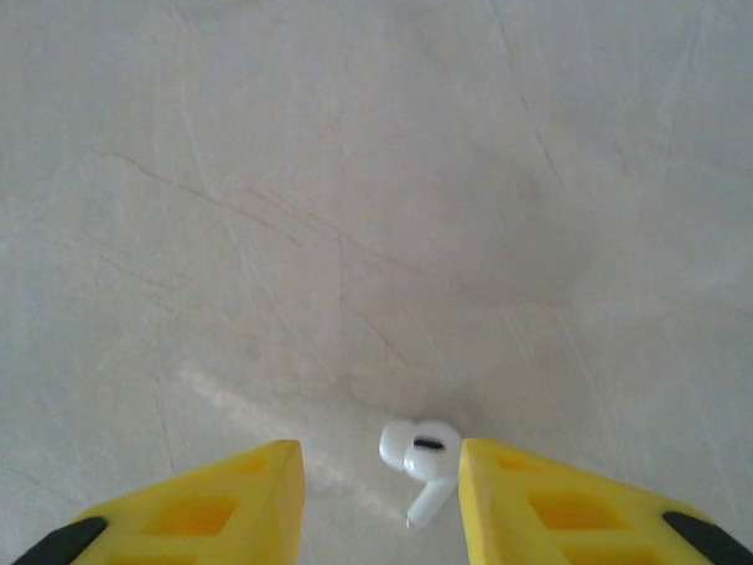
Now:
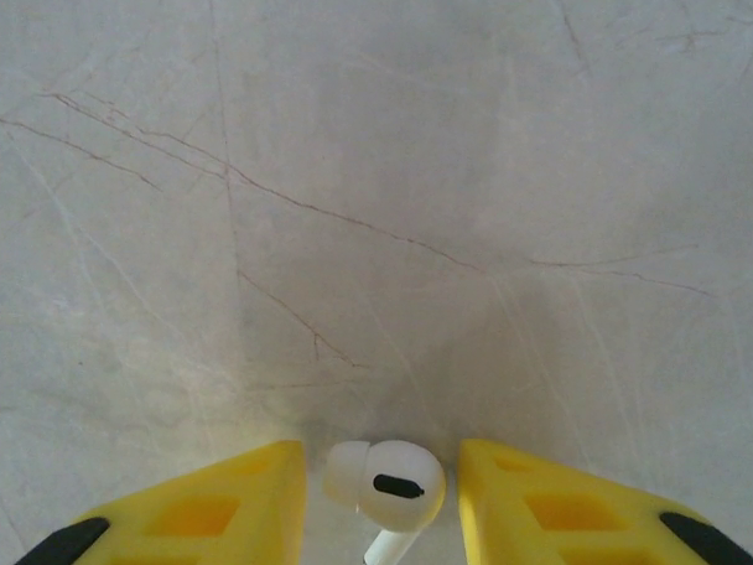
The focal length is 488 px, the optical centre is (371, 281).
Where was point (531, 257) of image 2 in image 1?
[530, 298]
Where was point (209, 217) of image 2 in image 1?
[327, 263]
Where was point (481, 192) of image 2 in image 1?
[496, 255]
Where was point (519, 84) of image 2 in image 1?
[519, 191]
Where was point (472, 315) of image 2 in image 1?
[491, 336]
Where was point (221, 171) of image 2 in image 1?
[337, 236]
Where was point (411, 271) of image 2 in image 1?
[451, 304]
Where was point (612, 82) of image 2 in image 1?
[578, 191]
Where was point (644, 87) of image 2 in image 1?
[599, 194]
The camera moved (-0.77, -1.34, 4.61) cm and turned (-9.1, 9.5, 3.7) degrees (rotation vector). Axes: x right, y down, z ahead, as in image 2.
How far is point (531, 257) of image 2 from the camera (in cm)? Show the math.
Match in image 1: (530, 298)
Lens distortion: small
With the camera's turn undone = (530, 298) rotated by (9.1, -9.5, -3.7) degrees = (443, 213)
Disparity in x = 443 − 531 = -88 px
Pixels from centre = 443 − 371 = 72 px
Depth = (focal length × move right − pixels from centre × move ahead) / disparity = (488 × (-0.77) − 72 × 4.61) / (-88) = (-375.76 − 331.92) / (-88) = -707.68 / (-88) = 8.0 cm
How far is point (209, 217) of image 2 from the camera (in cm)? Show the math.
Match in image 1: (327, 263)
Lens distortion: small
With the camera's turn undone = (327, 263) rotated by (9.1, -9.5, -3.7) degrees = (238, 188)
Disparity in x = 238 − 209 = 29 px
Pixels from centre = 238 − 371 = -133 px
Depth = (focal length × move right − pixels from centre × move ahead) / disparity = (488 × (-0.77) − (-133) × 4.61) / 29 = (-375.76 − (-613.13)) / 29 = 237.37 / 29 = 8.2 cm
